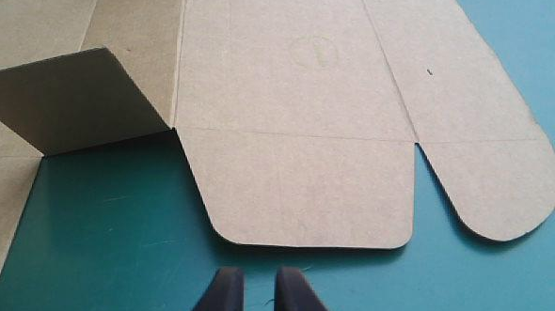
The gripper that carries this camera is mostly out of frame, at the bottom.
Q: What is the lateral distance, with direction, from the gripper tips to the rounded ear at x=495, y=186? (in centimeters)
A: 16.4 to the right
Q: Is the gripper going to be short of the rounded ear at x=495, y=186 even after moving 9 centimetres in the direction it points? Return a boolean.
A: True
